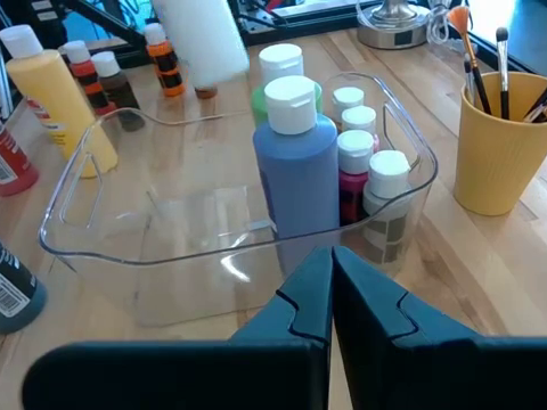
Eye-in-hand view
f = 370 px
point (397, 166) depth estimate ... 9.2 inches
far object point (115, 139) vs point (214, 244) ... point (115, 139)
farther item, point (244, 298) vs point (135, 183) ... point (135, 183)
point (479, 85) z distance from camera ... 11.2 inches
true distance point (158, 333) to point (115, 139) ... 12.0 inches
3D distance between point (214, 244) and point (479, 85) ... 10.4 inches
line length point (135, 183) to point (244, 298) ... 8.7 inches
